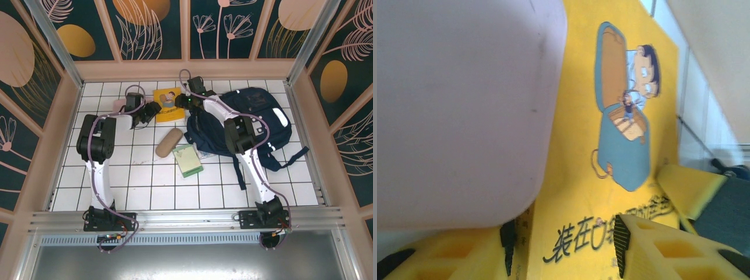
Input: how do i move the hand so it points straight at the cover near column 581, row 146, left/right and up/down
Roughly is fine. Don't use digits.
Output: right: eight millimetres, up: nineteen millimetres
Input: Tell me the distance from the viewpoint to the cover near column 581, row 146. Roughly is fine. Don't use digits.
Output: one hundred fifteen millimetres
